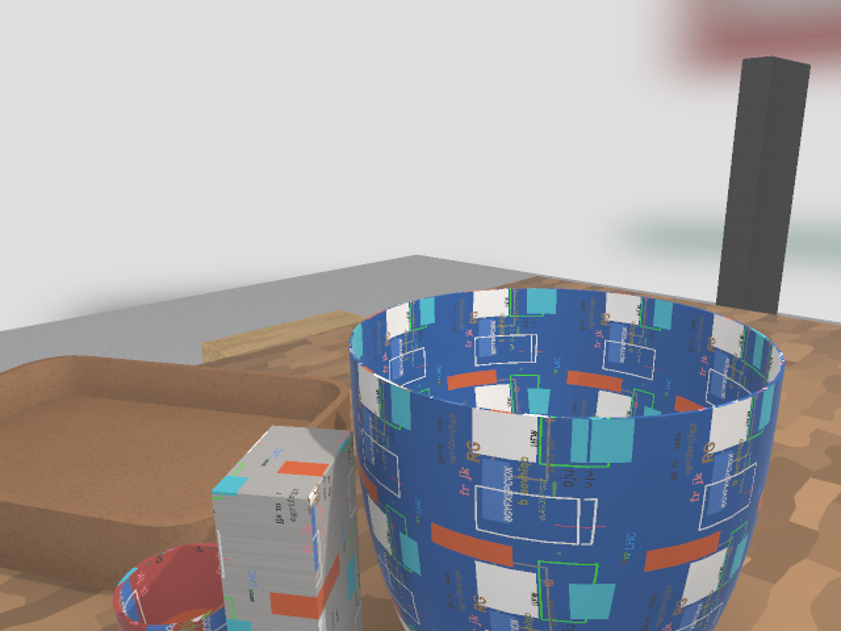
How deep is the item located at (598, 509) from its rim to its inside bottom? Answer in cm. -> 16.3
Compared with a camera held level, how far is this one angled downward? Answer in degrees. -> 15
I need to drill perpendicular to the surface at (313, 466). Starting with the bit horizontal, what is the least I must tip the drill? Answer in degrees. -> 90
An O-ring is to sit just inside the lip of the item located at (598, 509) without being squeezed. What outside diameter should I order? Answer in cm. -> 22.1
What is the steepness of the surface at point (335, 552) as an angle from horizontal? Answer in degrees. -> 90
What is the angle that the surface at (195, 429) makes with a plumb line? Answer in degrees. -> 90
